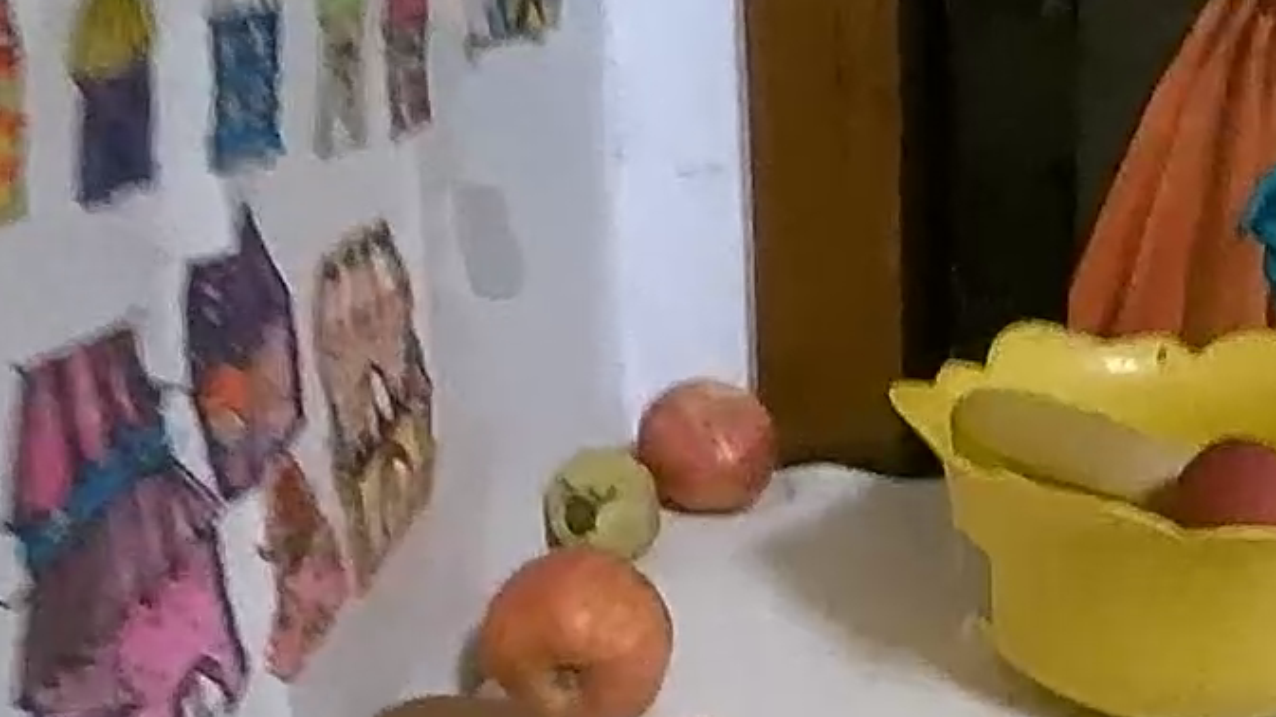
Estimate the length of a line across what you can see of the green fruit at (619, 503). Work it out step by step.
Actual size ≈ 5.1 cm
Edges: (547, 490), (660, 511)
Size in pixels = √((660 − 547)² + (511 − 490)²) = 115 px
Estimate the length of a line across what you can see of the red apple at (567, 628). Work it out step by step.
Actual size ≈ 6.6 cm
Edges: (503, 584), (659, 691)
Size in pixels = √((659 − 503)² + (691 − 584)²) = 189 px
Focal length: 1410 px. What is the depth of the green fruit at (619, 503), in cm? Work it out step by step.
Distance from the camera = focal length × actual size ÷ size in pixels = 1410 × 5.1 ÷ 115 = 62.5 cm
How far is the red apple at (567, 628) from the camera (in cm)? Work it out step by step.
Distance from the camera = focal length × actual size ÷ size in pixels = 1410 × 6.6 ÷ 189 = 49.2 cm
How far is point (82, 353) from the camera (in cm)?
29.7
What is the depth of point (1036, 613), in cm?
45.2
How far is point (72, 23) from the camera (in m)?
0.28
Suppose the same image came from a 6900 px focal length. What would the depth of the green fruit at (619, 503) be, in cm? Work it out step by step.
Distance from the camera = focal length × actual size ÷ size in pixels = 6900 × 5.1 ÷ 115 = 306.0 cm
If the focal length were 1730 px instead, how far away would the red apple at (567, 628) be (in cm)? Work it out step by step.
Distance from the camera = focal length × actual size ÷ size in pixels = 1730 × 6.6 ÷ 189 = 60.4 cm
